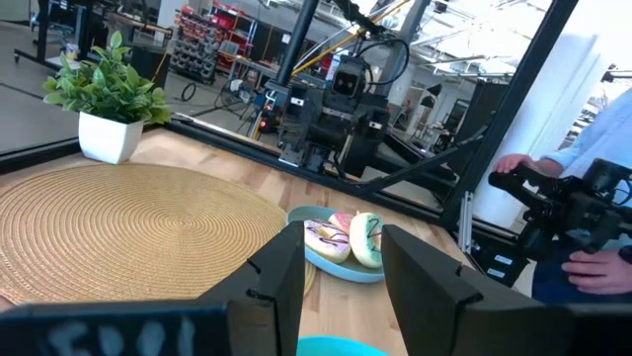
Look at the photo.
### Need depth of the spot at column 86, row 196 from the camera. Answer in a sentence.
The depth is 381 mm.

### How far back from the lens is the spot at column 12, row 133? Tell me briefly.
1903 mm, roughly.

### distance from the spot at column 325, row 163 to the spot at column 33, row 55? Tell me briefly.
3695 mm or so.

### How far is the spot at column 326, row 156 from where the picture was taken? Tell me briefly.
Roughly 718 mm.

### How far does the camera sit from the spot at column 33, row 55? Tell me briefly.
2978 mm.

### Please tell me the depth of the spot at column 99, row 194 as seen from the camera. Tell me briefly.
Close to 394 mm.

